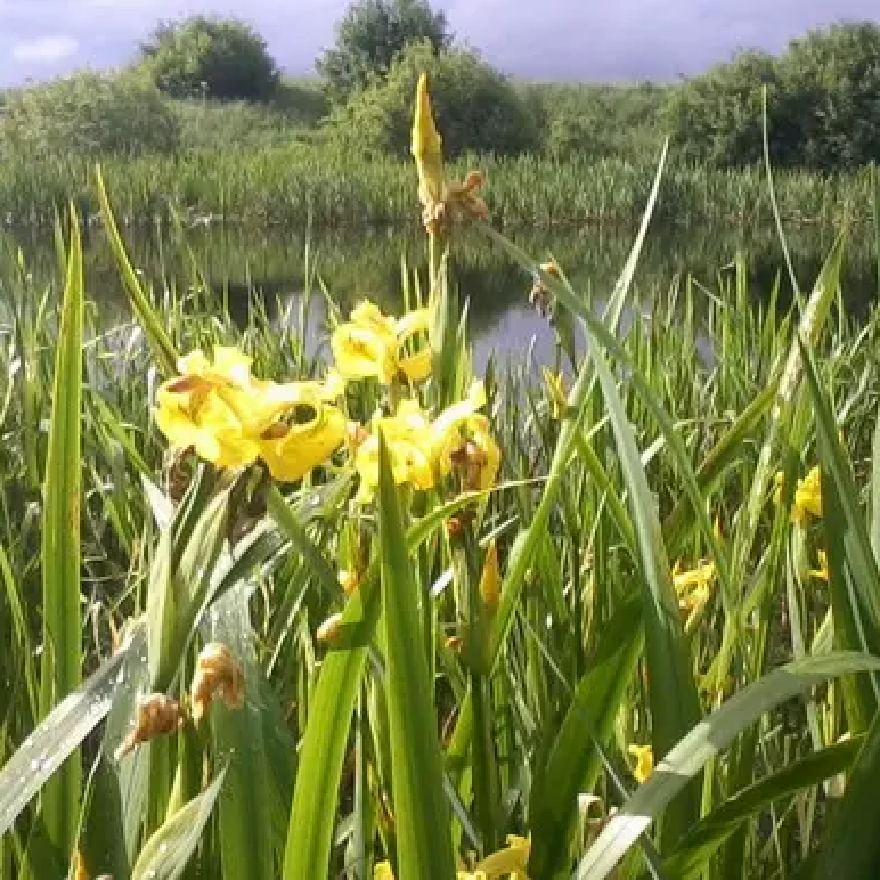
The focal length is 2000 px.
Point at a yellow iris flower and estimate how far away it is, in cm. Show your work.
Pixel: (247, 416)
Opposite edges: (158, 393), (343, 441)
Apparent size = sqrt((343 - 158)^2 + (441 - 393)^2) = 191 px
True size ≈ 9.8 cm
Depth = focal length * true size / apparent size = 2000 * 9.8 / 191 = 102.6 cm
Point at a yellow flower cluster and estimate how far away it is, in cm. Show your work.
Pixel: (320, 416)
Opposite edges: (160, 402), (489, 420)
Apparent size = sqrt((489 - 160)^2 + (420 - 402)^2) = 329 px
True size ≈ 17.3 cm
Depth = focal length * true size / apparent size = 2000 * 17.3 / 329 = 105.2 cm
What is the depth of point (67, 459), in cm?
121.8
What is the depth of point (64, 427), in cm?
123.2
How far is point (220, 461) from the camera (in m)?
1.001
